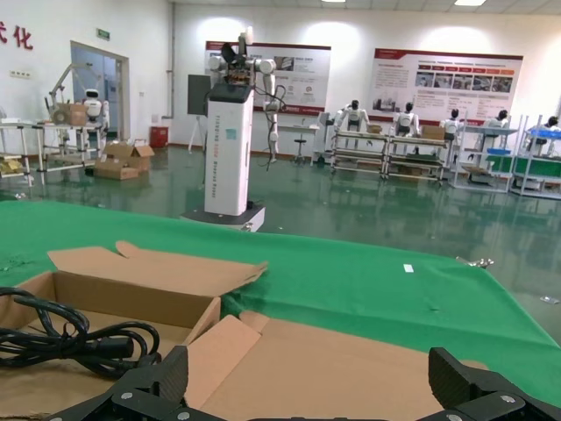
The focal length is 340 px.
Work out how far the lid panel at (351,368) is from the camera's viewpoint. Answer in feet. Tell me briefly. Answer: The range from the camera to the lid panel at (351,368) is 1.3 ft.
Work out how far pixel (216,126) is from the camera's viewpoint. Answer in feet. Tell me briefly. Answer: The range from the camera to pixel (216,126) is 8.2 ft.
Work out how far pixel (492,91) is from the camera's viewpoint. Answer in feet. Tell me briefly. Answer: The range from the camera to pixel (492,91) is 19.4 ft.
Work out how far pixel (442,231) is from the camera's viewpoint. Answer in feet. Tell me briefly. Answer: The range from the camera to pixel (442,231) is 11.5 ft.
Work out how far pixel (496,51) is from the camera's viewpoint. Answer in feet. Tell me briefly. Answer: The range from the camera to pixel (496,51) is 19.0 ft.
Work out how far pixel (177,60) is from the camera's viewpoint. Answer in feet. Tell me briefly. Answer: The range from the camera to pixel (177,60) is 22.2 ft.
